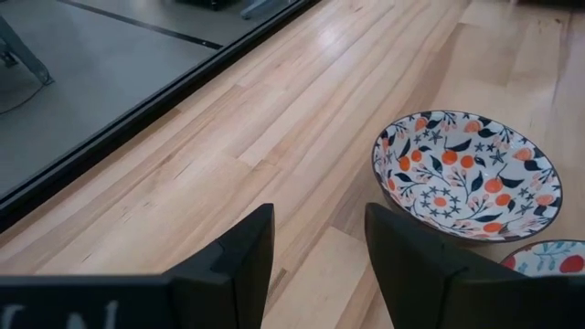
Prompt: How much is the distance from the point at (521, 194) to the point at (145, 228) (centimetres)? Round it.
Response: approximately 30 cm

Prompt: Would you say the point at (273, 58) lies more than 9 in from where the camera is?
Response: yes

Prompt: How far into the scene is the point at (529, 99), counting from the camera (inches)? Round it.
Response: approximately 13 in

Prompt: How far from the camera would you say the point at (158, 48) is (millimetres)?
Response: approximately 2362 mm

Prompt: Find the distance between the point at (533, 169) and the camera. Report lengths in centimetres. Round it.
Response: approximately 21 cm

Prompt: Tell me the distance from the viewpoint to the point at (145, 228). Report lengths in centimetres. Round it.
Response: approximately 26 cm

